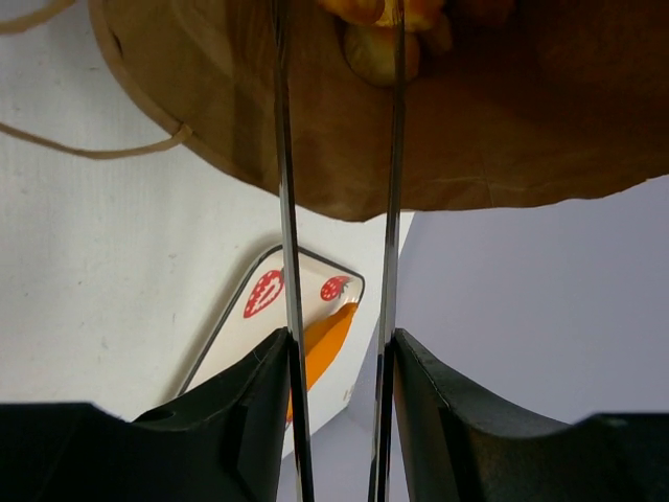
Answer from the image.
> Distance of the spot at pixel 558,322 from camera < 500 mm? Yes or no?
No.
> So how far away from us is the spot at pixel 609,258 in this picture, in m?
0.538
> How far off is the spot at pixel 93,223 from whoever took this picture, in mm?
259
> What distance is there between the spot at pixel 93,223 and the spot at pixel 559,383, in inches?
25.0
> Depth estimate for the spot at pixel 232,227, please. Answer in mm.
358
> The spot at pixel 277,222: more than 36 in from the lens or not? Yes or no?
No.
